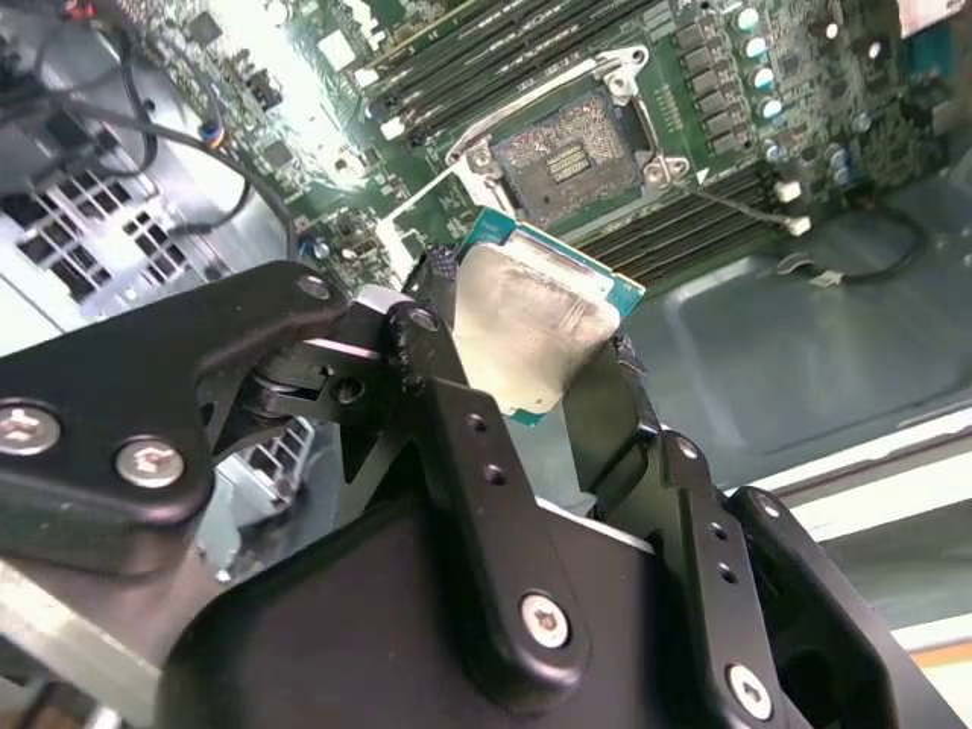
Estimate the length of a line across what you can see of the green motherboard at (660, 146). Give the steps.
Real span ≈ 33.8 cm
Edge pixels: (233, 146), (939, 146)
Span in pixels = 939 − 233 = 706 px
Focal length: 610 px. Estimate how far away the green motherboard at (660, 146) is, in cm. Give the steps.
Depth = focal length × real span / span in pixels = 610 × 33.8 / 706 = 29.2 cm
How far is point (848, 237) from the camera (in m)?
0.291
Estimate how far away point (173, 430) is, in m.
0.065
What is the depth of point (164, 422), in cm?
6.5
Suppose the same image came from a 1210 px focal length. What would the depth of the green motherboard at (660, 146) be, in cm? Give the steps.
Depth = focal length × real span / span in pixels = 1210 × 33.8 / 706 = 57.9 cm
